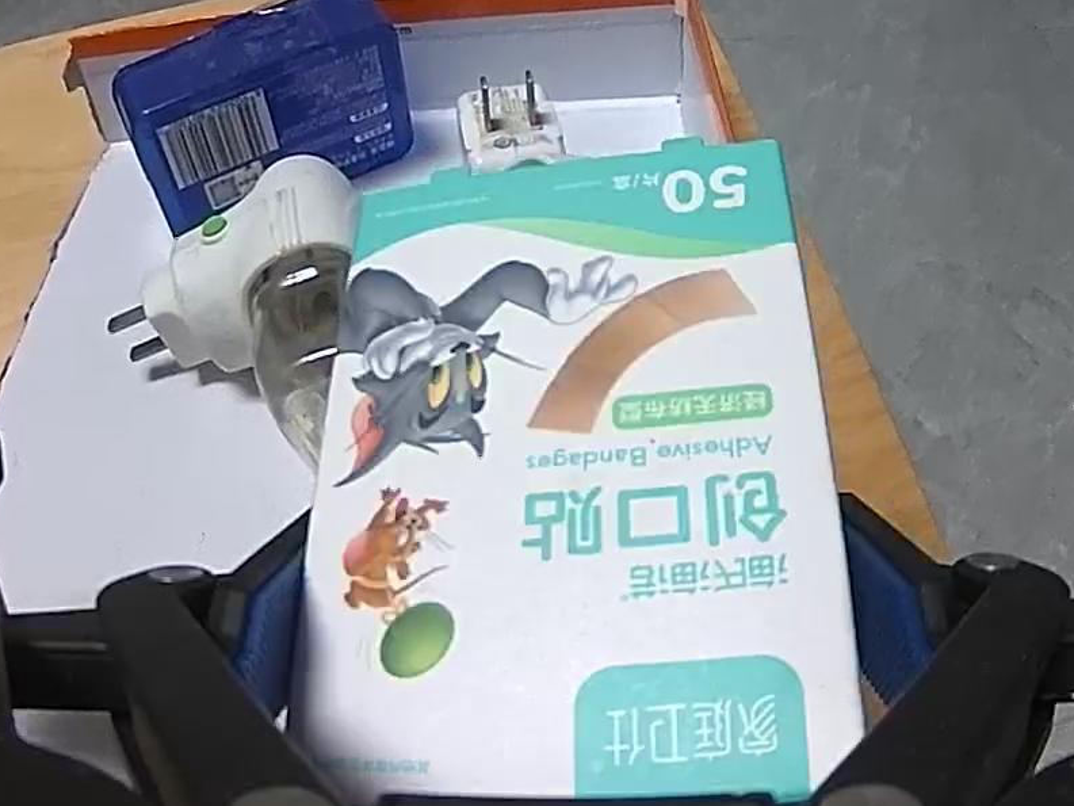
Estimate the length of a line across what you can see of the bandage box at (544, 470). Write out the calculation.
Actual size ≈ 6.2 cm
Edge pixels: (316, 470), (833, 470)
Apparent size = 833 - 316 = 517 px
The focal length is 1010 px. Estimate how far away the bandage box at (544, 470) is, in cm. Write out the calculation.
Distance from the camera = focal length · actual size / apparent size = 1010 · 6.2 / 517 = 12.1 cm
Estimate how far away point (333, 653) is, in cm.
10.5
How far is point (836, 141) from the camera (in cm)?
95.8
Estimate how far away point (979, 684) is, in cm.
6.9
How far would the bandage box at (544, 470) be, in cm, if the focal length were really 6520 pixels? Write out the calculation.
Distance from the camera = focal length · actual size / apparent size = 6520 · 6.2 / 517 = 78.2 cm
